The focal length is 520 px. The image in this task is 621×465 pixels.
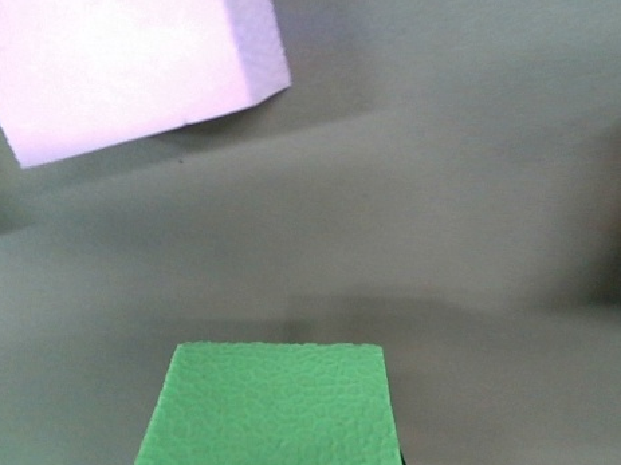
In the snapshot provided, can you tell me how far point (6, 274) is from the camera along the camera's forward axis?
20.9 centimetres

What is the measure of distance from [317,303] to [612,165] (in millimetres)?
111

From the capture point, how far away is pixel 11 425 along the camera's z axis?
238 mm

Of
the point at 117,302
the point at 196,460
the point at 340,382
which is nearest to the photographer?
the point at 196,460

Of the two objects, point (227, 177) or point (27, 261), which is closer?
point (227, 177)

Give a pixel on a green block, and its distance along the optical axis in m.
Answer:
(266,446), 0.116 m

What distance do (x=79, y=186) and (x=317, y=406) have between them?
124mm

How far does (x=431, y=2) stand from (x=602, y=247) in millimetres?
98

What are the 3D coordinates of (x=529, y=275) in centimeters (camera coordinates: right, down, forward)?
(7.7, 1.5, 18.1)

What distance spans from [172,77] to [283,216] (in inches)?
3.11

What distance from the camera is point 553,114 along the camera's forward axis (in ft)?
0.54

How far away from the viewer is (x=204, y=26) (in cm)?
11.2

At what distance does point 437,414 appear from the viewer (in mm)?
209

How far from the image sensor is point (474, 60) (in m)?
0.16

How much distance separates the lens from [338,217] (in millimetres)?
185

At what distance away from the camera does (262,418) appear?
12.4 centimetres

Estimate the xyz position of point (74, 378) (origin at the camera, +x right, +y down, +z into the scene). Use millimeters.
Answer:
(-104, 64, 224)

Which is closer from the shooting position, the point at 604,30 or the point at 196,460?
the point at 196,460
